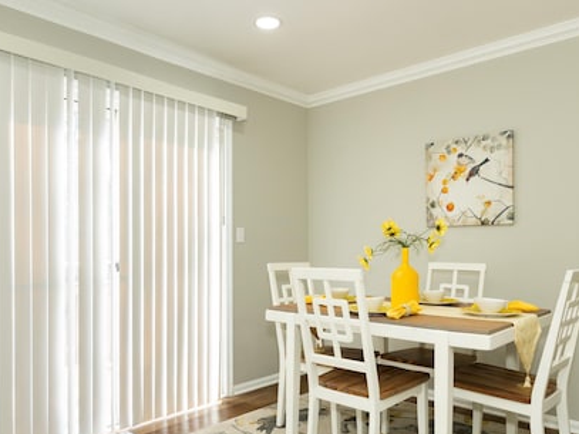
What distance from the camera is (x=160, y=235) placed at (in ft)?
10.8

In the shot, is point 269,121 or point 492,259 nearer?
point 492,259

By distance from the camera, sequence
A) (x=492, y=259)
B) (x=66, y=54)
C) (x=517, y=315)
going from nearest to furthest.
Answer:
(x=517, y=315) → (x=66, y=54) → (x=492, y=259)

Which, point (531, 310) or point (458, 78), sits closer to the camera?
point (531, 310)

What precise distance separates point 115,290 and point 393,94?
2584mm

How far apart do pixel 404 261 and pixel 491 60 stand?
5.55ft

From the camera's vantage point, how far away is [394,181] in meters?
3.94

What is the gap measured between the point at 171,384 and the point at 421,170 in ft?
7.92

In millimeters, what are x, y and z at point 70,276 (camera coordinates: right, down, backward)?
(-1262, 350, -2845)

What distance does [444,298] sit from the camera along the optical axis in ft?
9.83

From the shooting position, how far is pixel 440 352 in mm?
2078

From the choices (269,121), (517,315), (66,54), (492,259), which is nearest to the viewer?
(517,315)

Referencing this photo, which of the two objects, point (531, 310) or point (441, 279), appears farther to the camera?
point (441, 279)

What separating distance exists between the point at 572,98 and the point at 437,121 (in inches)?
36.0

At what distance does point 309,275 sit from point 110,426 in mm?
1673

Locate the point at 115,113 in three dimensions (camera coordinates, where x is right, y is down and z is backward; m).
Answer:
(-1.07, -0.64, -3.11)

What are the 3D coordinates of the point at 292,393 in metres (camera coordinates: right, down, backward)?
(0.02, 0.95, -2.58)

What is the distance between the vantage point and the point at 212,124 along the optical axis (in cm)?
372

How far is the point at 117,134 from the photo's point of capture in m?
3.10

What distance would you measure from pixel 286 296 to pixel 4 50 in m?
2.19

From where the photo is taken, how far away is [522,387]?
7.16ft

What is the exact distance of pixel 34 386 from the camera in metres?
2.66

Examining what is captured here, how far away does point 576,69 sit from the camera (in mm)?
3058
